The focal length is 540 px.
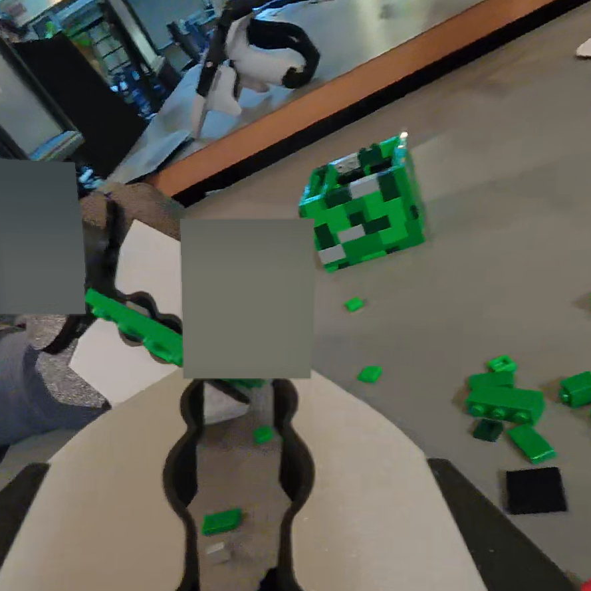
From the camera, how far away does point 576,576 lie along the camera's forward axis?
5.58 inches

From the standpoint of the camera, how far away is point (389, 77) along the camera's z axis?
2.208 feet

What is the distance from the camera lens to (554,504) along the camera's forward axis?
0.161 m

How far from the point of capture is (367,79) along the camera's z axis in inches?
26.42

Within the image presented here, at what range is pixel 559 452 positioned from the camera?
181 millimetres

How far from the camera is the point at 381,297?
0.316 metres

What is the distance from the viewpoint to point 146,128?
4.258 feet
